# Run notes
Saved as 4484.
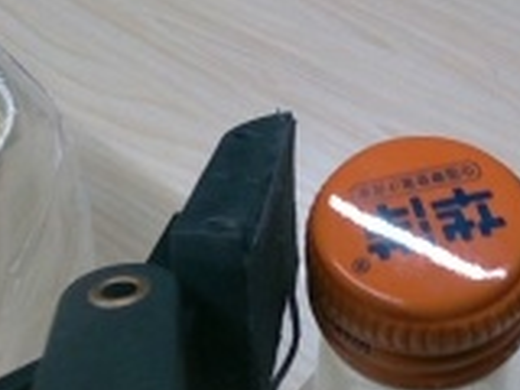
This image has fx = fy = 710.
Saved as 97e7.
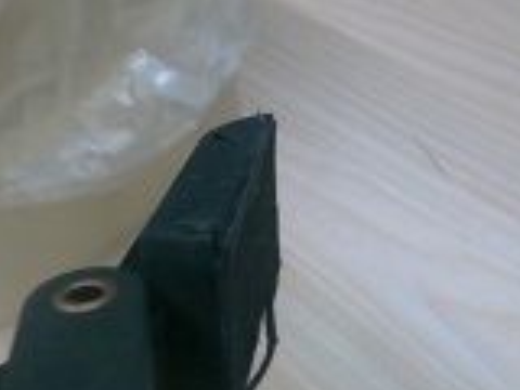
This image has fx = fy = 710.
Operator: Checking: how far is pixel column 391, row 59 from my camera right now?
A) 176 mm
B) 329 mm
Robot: B
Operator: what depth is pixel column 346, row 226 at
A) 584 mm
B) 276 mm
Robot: B
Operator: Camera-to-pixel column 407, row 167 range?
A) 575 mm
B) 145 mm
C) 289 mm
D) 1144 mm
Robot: C
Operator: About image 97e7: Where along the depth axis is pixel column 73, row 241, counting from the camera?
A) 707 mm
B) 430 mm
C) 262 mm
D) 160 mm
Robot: C
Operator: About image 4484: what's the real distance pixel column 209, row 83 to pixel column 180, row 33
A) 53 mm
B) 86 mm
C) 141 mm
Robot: A
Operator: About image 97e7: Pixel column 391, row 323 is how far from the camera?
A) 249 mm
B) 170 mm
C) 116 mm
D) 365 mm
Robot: A
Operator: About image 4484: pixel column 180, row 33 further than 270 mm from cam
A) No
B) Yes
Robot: B
